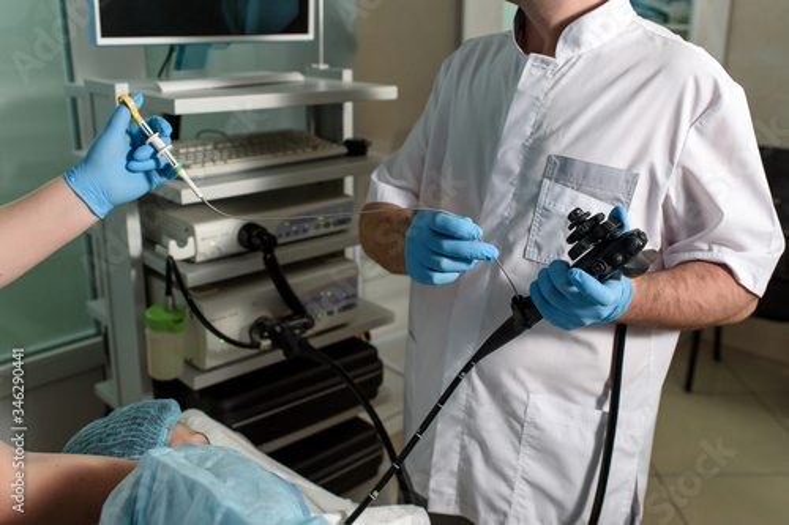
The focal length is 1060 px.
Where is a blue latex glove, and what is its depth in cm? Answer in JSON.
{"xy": [120, 163], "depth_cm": 166.5}
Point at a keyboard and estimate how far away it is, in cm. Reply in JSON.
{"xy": [251, 152], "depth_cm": 223.3}
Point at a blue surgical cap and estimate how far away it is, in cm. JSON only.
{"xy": [128, 431], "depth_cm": 171.5}
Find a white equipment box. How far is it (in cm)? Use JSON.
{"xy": [264, 301], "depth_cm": 221.9}
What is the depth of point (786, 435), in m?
2.969
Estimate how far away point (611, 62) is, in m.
1.689
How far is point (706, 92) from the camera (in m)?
1.620
